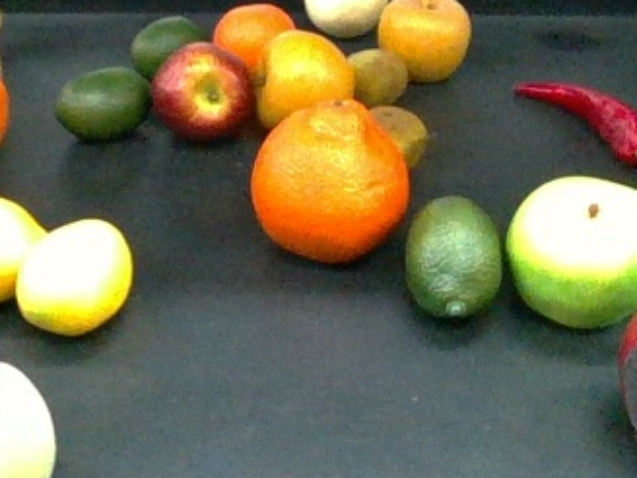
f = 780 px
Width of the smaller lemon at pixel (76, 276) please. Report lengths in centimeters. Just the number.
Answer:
6.7
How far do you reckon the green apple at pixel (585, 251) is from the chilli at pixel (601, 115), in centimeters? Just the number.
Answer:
28.5
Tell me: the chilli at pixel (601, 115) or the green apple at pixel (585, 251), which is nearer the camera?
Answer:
green apple
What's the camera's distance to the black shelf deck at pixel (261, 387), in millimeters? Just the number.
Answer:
418
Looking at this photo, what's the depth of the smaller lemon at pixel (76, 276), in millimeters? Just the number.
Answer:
433
